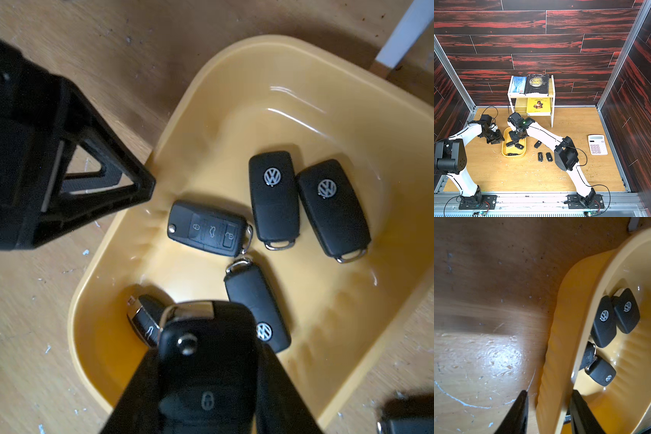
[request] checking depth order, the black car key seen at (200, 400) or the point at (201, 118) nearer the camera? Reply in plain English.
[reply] It's the black car key seen at (200, 400).
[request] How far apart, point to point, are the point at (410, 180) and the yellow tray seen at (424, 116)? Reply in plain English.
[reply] About 1.8 in, straight-line.
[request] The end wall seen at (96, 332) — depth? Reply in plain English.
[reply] It's 7.3 in away.
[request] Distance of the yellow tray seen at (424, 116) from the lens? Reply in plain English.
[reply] Roughly 5.5 in.
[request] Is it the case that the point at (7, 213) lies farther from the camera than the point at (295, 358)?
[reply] No.
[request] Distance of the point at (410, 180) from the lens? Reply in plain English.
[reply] I'd estimate 6.8 in.
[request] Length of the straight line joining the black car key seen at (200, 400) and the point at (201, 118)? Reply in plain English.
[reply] Looks like 6.1 in.
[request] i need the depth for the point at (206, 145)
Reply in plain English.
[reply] 8.2 in from the camera.
